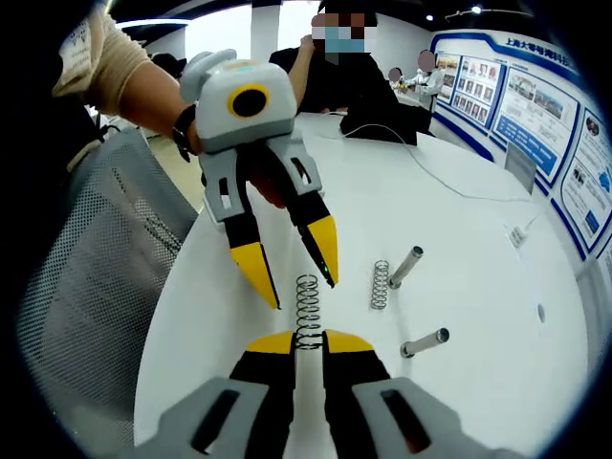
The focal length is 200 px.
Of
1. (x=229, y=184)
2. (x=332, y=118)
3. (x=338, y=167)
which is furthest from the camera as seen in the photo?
(x=332, y=118)

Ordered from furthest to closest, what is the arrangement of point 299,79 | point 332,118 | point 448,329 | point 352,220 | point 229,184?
point 332,118 → point 299,79 → point 352,220 → point 448,329 → point 229,184

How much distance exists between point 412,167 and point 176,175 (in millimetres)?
2126

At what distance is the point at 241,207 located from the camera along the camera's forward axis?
134mm

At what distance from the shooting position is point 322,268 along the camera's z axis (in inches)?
5.48

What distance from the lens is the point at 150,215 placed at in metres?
0.208

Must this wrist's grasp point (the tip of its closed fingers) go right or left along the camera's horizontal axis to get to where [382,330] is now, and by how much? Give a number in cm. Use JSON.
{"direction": "right", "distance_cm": 6.6}

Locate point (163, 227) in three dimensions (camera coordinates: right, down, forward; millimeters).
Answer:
(-207, -13, 230)

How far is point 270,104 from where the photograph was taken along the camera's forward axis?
0.383ft

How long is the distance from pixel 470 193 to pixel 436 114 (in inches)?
152.17

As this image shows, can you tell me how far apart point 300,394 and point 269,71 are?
0.779ft

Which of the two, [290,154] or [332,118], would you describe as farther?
[332,118]

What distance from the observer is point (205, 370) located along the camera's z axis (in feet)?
0.428

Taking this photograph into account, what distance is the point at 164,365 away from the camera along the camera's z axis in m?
0.123

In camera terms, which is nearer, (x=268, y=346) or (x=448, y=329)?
(x=268, y=346)

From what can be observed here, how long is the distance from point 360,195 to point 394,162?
0.176 metres

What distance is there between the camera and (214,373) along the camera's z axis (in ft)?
0.429

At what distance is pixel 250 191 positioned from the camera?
291mm

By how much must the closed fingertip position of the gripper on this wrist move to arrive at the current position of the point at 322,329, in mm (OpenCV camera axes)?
(8, 21, 42)

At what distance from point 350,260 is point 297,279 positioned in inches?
2.51

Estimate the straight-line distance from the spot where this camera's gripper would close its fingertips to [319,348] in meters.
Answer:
0.048

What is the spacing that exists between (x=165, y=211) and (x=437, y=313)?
353 millimetres

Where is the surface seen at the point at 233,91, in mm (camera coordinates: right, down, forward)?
(-47, -90, 94)

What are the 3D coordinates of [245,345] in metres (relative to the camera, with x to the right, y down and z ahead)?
(-0.057, 0.096, 0.152)

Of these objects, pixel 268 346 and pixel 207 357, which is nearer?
pixel 268 346

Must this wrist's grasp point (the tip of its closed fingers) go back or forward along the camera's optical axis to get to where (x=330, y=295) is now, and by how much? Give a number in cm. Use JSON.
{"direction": "forward", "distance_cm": 6.6}

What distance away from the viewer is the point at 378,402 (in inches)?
1.75
